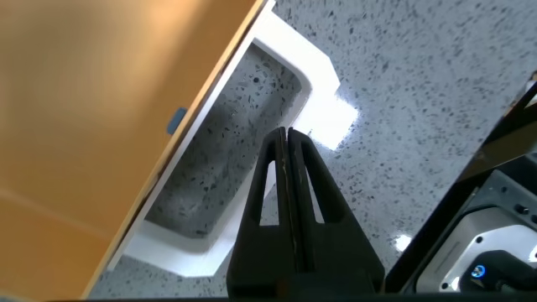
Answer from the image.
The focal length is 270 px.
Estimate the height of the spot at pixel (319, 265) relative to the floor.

It's 0.109 m up.

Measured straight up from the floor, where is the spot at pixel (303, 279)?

It's 0.113 m up.

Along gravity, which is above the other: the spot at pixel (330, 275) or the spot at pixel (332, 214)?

It's the spot at pixel (330, 275).

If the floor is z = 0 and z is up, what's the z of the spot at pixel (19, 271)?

Its height is 0.044 m.

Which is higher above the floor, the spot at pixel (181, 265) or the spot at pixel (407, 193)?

The spot at pixel (181, 265) is higher.

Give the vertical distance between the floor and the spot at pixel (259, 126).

Its height is 0.000 m.

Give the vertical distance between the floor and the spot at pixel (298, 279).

It's 0.112 m up.

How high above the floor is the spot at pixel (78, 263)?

Its height is 0.034 m.

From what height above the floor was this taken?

It's 0.172 m up.

